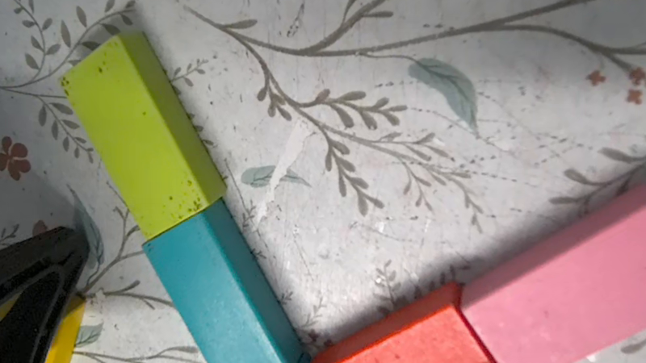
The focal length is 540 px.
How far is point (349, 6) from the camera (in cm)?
16.4
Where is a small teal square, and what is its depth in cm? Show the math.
Location: (199, 254)
Endpoints: (186, 325), (266, 280)
Span in the image = sqrt((266 - 186)^2 + (325 - 280)^2) = 92 px
Real span: about 3.2 cm
Distance from the camera = focal length * real span / span in the image = 540 * 3.2 / 92 = 18.8 cm
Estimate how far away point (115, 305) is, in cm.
21.8
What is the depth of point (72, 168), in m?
0.209
